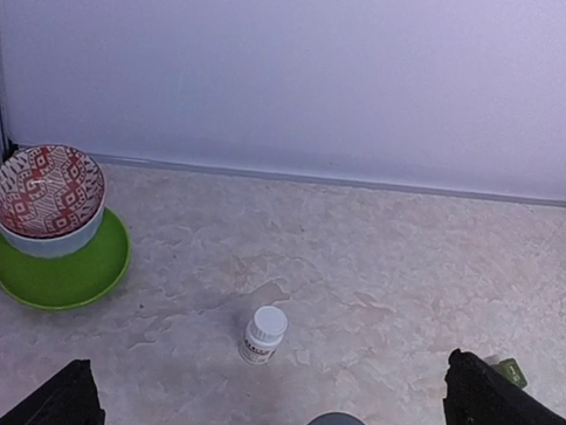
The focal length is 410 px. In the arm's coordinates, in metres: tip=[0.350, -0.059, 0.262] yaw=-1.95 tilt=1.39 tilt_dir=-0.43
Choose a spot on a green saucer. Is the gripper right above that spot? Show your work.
Green saucer: at (63, 283)
Going straight down, the gripper lands: below the image
Error right in the image ≈ -0.146 m
Error up in the image ≈ 0.186 m
Image right, in the arm's axes = (cos(yaw), sin(yaw)) = (cos(-1.95), sin(-1.95)) = (-0.370, -0.929)
Image up, in the arm's axes = (-sin(yaw), cos(yaw)) = (0.929, -0.370)
Move = error right * image right + error up * image up = -0.146 * (-0.370, -0.929) + 0.186 * (0.929, -0.370) = (0.227, 0.067) m
New position = tip + move = (0.350, -0.059) + (0.227, 0.067) = (0.577, 0.008) m
Distance to move = sqrt(0.227^2 + 0.067^2) = 0.237 m
Lined up (within 0.02 m)? 0.237 >= 0.02, so no
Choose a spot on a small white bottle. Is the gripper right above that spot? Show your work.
Small white bottle: at (267, 328)
Going straight down, the gripper lands: below the image
Error right in the image ≈ 0.046 m
Error up in the image ≈ 0.146 m
Image right, in the arm's axes = (cos(yaw), sin(yaw)) = (cos(-1.95), sin(-1.95)) = (-0.370, -0.929)
Image up, in the arm's axes = (-sin(yaw), cos(yaw)) = (0.929, -0.370)
Move = error right * image right + error up * image up = 0.046 * (-0.370, -0.929) + 0.146 * (0.929, -0.370) = (0.119, -0.097) m
New position = tip + move = (0.350, -0.059) + (0.119, -0.097) = (0.469, -0.156) m
Distance to move = sqrt(0.119^2 + (-0.097)^2) = 0.154 m
Lined up (within 0.02 m)? 0.154 >= 0.02, so no
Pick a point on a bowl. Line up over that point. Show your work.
Bowl: at (48, 187)
Going straight down, the gripper lands: below the image
Error right in the image ≈ -0.190 m
Error up in the image ≈ 0.270 m
Image right, in the arm's axes = (cos(yaw), sin(yaw)) = (cos(-1.95), sin(-1.95)) = (-0.370, -0.929)
Image up, in the arm's axes = (-sin(yaw), cos(yaw)) = (0.929, -0.370)
Move = error right * image right + error up * image up = -0.190 * (-0.370, -0.929) + 0.270 * (0.929, -0.370) = (0.321, 0.077) m
New position = tip + move = (0.350, -0.059) + (0.321, 0.077) = (0.671, 0.018) m
Distance to move = sqrt(0.321^2 + 0.077^2) = 0.330 m
Lined up already (within 0.02 m)? 0.330 >= 0.02, so no
